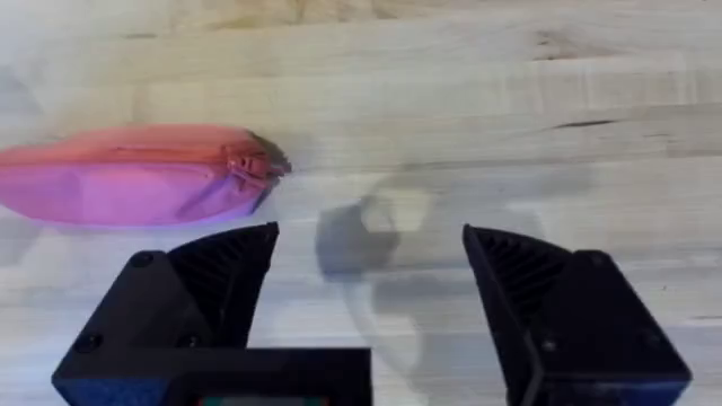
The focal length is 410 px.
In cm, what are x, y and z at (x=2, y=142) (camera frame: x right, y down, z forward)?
(-33.7, -5.1, 38.3)

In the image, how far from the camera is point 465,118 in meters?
0.366

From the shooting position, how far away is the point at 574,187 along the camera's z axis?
361 millimetres

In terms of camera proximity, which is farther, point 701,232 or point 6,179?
point 701,232

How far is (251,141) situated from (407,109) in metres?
0.139

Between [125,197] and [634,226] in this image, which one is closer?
[125,197]

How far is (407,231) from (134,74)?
0.288 meters

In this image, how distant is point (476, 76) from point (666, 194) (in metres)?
0.194

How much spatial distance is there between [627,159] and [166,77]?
418 mm

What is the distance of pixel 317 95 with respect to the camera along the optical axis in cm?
37.2

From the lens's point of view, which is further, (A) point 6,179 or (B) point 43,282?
(B) point 43,282

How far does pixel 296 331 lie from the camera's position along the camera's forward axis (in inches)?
14.63

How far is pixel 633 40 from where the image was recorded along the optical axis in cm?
35.9

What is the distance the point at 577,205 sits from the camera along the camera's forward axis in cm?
36.1

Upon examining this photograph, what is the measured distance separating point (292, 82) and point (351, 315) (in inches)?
8.50

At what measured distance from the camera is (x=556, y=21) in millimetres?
362

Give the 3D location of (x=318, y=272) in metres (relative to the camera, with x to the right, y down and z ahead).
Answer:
(-0.042, 0.068, 0.371)

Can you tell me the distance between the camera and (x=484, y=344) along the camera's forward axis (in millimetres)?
365

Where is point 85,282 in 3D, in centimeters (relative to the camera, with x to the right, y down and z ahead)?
(-25.8, 7.9, 37.9)

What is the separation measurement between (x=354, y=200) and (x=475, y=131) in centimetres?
12.3

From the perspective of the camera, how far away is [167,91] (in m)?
0.377
